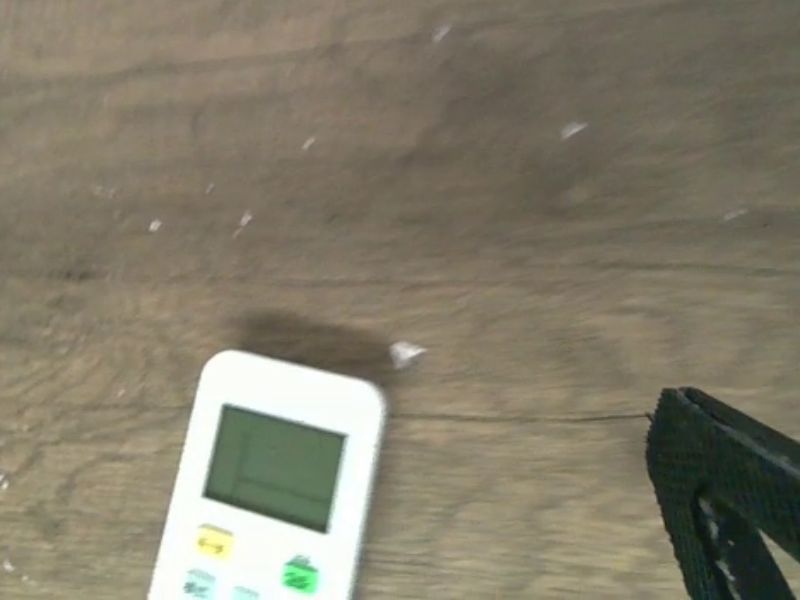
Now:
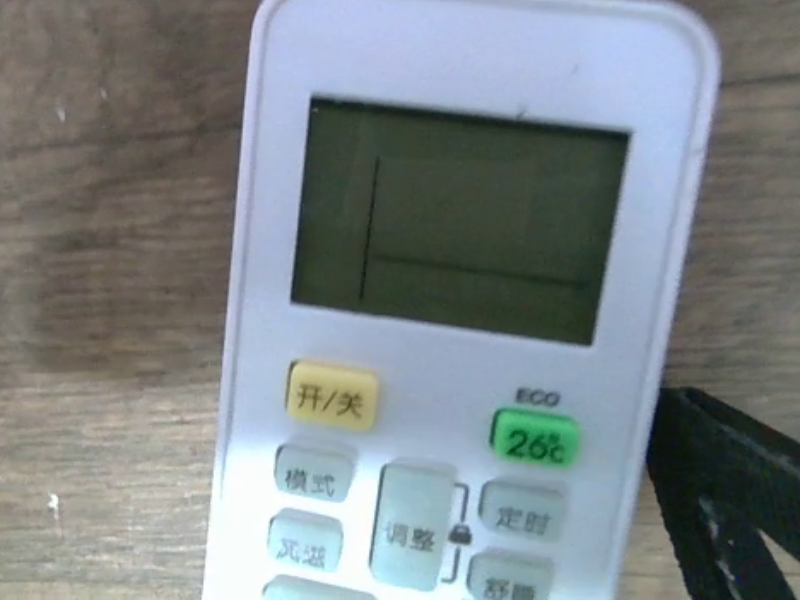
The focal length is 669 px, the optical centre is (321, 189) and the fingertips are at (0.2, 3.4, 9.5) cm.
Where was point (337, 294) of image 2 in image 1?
[223, 495]
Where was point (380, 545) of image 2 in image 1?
out of view
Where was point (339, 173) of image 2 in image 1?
[232, 439]
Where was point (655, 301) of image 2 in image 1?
[355, 514]
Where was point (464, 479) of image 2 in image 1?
[265, 595]
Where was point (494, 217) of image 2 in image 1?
[291, 466]
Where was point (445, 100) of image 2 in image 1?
[275, 412]
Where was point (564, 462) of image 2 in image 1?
[311, 591]
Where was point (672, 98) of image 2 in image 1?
[367, 421]
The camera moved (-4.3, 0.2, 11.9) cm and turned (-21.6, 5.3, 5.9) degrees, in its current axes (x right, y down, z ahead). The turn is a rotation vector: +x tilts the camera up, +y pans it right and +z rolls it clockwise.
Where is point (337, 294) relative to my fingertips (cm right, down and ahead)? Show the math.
Match in image 1: (223, 495)
Lens distortion: small
With the camera's turn undone = (223, 495) rotated by (21.6, -5.3, -5.9) degrees = (188, 237)
Disparity in x = 188 - 337 = -149 px
Pixels from centre = 188 - 321 = -133 px
Depth = (focal length · move right - pixels from centre · move ahead) / disparity = (669 · (-4.3) - (-133) · 11.9) / (-149) = (-2876.7 - (-1582.7)) / (-149) = -1294 / (-149) = 8.7 cm
Right of the camera = (x - centre x) · depth / focal length = (337 - 321) · 8.7 / 669 = 0.2 cm
Down from the camera = (y - centre y) · depth / focal length = (294 - 189) · 8.7 / 669 = 1.4 cm
Offset = (right, down, depth) - fingertips = (0.2, 1.4, 8.7) - (0.2, 3.4, 9.5) = (0.0, -2.0, -0.8) cm
Would the fingertips close on that exact spot? no
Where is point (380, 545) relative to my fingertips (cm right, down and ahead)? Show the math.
Match in image 1: out of view, so can't triangulate
Depth by eye ≈ 8.7 cm
Right of the camera = (x - centre x) · depth / focal length = (380 - 321) · 8.7 / 669 = 0.8 cm
Down from the camera = (y - centre y) · depth / focal length = (545 - 189) · 8.7 / 669 = 4.6 cm
Offset = (right, down, depth) - fingertips = (0.8, 4.6, 8.7) - (0.2, 3.4, 9.5) = (0.6, 1.2, -0.8) cm
Would the fingertips close on that exact spot? yes
